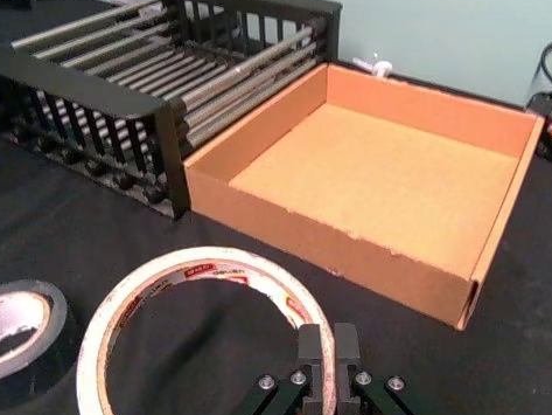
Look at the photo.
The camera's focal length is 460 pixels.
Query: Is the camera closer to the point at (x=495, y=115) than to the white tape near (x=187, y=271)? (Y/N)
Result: N
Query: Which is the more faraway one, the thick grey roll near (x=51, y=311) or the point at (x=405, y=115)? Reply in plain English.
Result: Between the point at (x=405, y=115) and the thick grey roll near (x=51, y=311), the one that lies farther from the camera is the point at (x=405, y=115).
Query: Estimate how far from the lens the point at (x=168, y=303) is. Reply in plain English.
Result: In this image, the depth of the point at (x=168, y=303) is roughly 27.3 centimeters.
